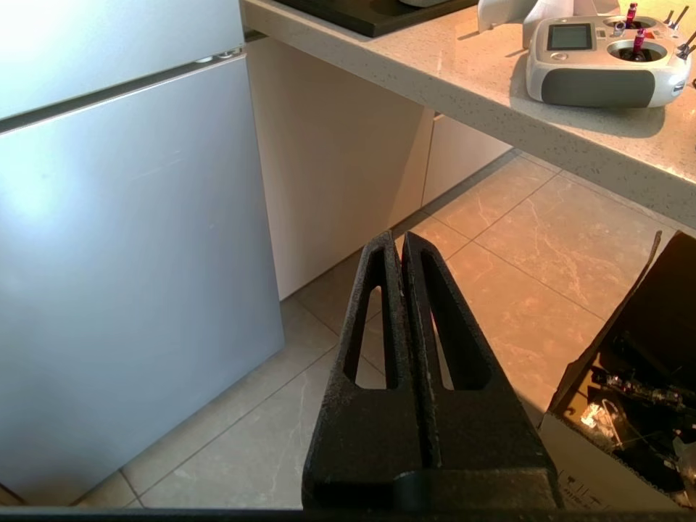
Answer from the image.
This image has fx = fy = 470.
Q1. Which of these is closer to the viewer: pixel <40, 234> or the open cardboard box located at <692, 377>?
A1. pixel <40, 234>

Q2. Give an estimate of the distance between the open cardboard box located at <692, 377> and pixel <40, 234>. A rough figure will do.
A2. 1401 mm

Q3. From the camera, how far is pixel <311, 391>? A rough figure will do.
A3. 1158 mm

